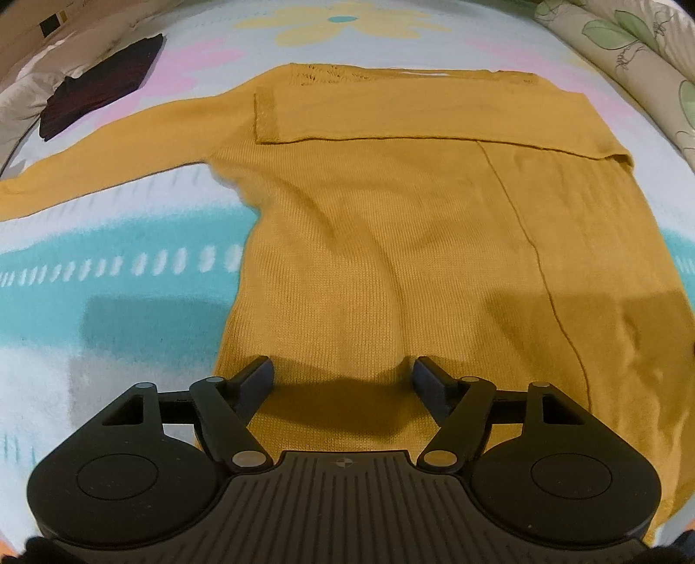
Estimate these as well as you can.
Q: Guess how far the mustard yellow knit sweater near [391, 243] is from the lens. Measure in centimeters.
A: The camera is separated from the mustard yellow knit sweater near [391, 243] by 16.7 centimeters.
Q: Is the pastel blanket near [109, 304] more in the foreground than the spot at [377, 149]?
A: yes
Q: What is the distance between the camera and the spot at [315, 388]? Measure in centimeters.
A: In this image, the depth of the spot at [315, 388] is roughly 13.3 centimeters.
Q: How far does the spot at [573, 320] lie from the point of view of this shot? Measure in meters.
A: The spot at [573, 320] appears at a camera distance of 0.147 meters.
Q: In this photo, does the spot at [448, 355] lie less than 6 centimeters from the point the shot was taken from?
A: no
